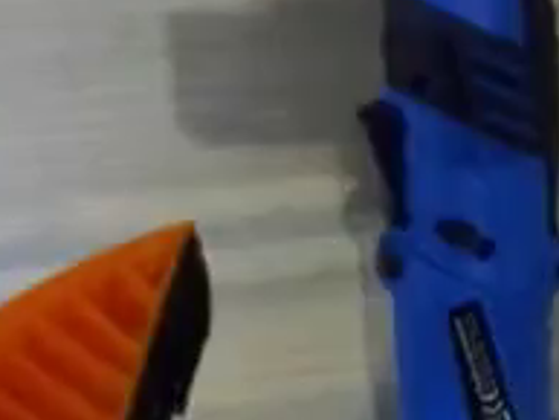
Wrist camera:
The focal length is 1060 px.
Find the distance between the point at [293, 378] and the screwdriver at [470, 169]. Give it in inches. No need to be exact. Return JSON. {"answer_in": 4}
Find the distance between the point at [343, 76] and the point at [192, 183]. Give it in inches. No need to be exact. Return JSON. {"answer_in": 2}
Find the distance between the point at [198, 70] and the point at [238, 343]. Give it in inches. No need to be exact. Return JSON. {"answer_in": 3}
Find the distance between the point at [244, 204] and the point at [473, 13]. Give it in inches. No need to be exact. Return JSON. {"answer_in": 4}
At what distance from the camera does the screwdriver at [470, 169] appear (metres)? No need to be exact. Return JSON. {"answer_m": 0.26}
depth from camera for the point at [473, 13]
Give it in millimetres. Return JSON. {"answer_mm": 251}
